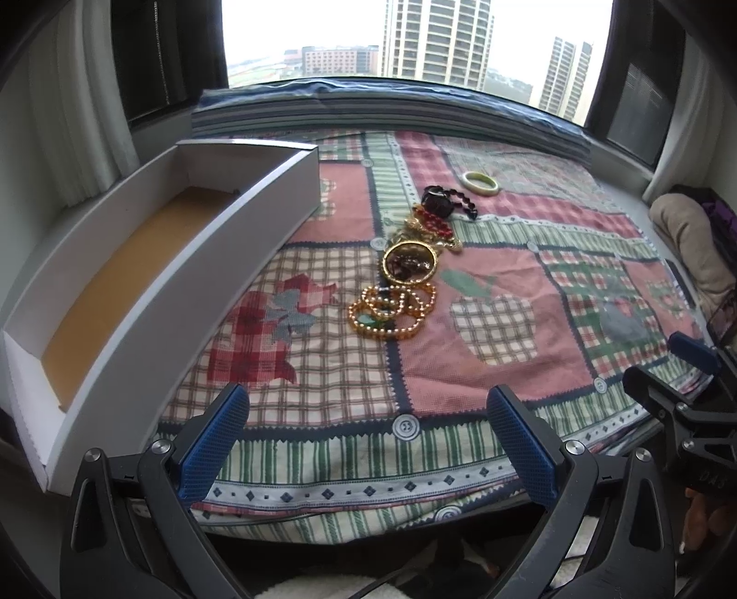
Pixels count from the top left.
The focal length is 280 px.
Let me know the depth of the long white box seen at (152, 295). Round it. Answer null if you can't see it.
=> about 18 cm
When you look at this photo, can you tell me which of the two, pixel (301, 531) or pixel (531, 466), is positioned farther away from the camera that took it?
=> pixel (301, 531)
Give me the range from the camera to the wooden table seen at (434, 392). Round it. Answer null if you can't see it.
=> null
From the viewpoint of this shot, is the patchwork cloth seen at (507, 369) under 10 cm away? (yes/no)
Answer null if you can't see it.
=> no
